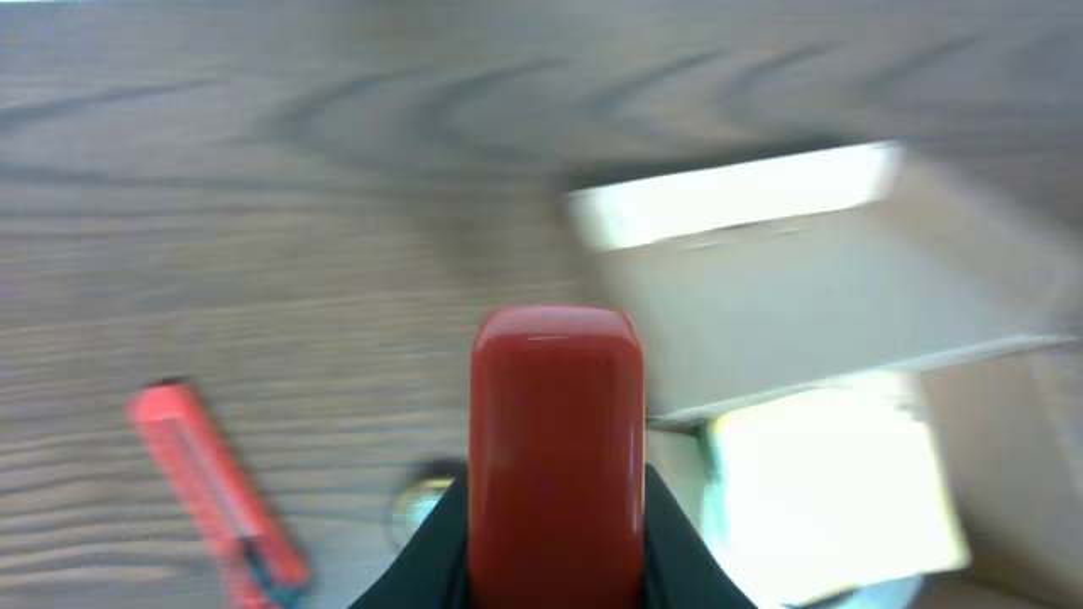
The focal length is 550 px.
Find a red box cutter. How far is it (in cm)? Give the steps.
Location: (261, 560)
Endpoints: (189, 514), (247, 482)
Size in the image = √((247 - 189)² + (514 - 482)²) = 66 px
Actual size ≈ 3.7 cm
Distance = focal length · actual size / size in the image = 550 · 3.7 / 66 = 30.8 cm
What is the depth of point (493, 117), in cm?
35.7
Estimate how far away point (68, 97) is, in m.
0.33
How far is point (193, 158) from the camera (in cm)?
33.3
